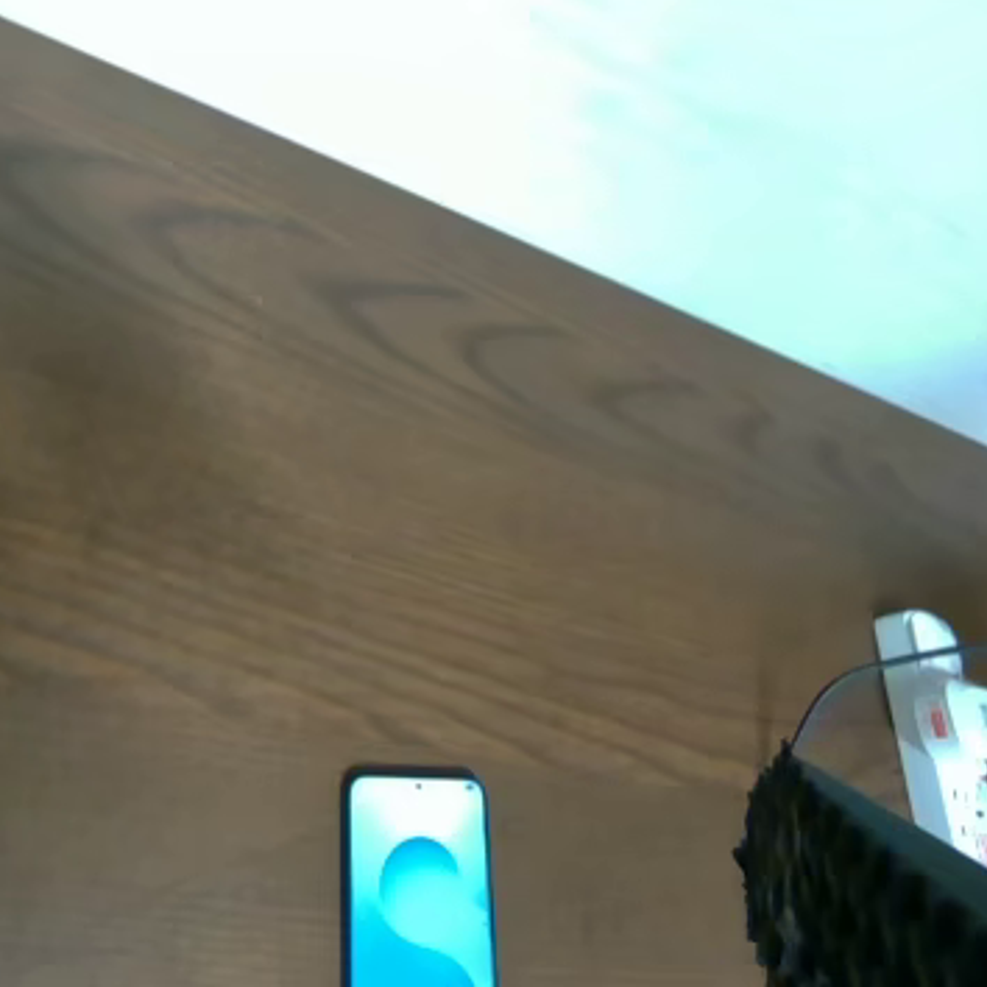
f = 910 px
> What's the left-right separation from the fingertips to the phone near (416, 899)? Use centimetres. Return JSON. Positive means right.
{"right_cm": 2.6}
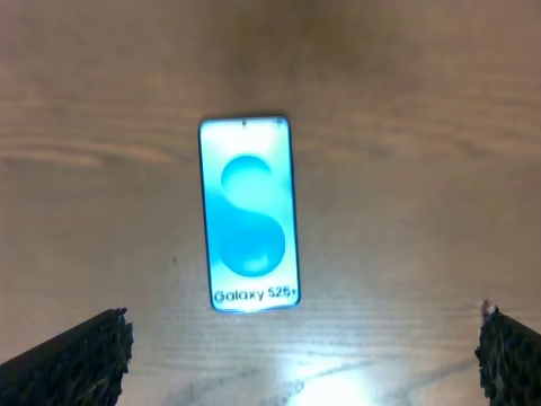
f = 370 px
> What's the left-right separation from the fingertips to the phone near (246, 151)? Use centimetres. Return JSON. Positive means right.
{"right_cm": -5.0}
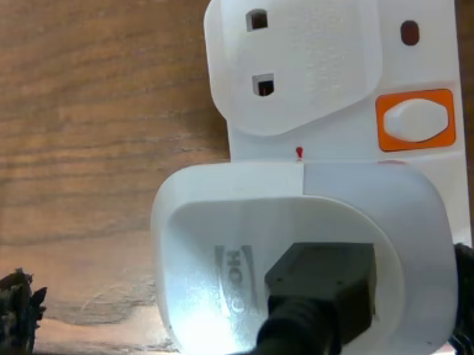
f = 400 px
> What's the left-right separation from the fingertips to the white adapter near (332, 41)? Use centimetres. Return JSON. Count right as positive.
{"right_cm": 3.0}
